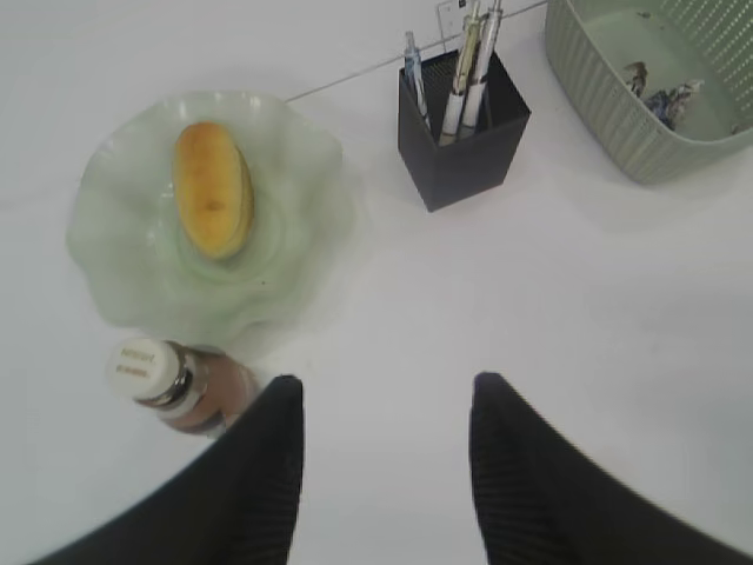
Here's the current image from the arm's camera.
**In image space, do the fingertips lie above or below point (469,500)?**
above

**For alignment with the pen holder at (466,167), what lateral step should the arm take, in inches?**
2.5 in to the right

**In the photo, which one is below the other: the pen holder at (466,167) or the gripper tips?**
the gripper tips

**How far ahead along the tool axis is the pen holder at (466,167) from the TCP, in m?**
0.338 m

